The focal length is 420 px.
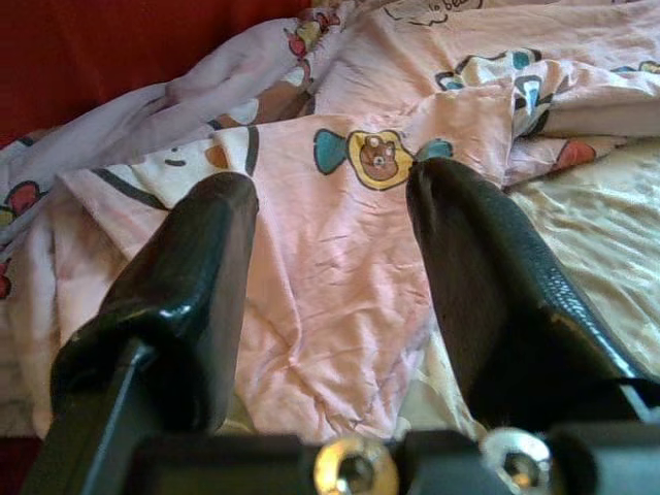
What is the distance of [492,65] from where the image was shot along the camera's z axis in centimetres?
55.0

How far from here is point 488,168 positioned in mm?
379

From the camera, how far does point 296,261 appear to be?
355mm

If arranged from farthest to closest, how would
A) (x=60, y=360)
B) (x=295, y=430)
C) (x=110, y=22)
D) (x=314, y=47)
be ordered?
1. (x=314, y=47)
2. (x=110, y=22)
3. (x=295, y=430)
4. (x=60, y=360)

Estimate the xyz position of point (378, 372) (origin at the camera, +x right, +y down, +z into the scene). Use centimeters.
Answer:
(3.9, 9.7, 30.7)

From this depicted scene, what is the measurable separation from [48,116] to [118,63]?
8.8 centimetres

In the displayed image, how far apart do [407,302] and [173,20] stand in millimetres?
388

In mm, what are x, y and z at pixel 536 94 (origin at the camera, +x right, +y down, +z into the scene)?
(218, -154, 422)

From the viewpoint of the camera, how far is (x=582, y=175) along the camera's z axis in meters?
0.472

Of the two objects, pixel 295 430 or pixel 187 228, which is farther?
pixel 295 430

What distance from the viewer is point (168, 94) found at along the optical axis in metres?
0.444

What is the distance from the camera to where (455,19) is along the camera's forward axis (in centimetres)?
61.5

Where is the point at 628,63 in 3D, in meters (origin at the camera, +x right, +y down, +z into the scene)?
(0.415, -0.247, 0.559)

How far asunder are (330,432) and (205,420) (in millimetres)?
239

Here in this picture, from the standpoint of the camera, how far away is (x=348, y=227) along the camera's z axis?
14.80 inches

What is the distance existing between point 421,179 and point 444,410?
293mm

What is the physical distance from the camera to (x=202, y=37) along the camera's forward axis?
1.647 ft

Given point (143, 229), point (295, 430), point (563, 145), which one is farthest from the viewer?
point (563, 145)

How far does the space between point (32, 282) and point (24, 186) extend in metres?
0.123

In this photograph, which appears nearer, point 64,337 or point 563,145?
point 64,337

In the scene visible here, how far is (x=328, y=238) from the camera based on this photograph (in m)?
0.369

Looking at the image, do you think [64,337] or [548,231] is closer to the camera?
[64,337]

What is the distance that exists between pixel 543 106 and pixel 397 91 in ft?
0.557
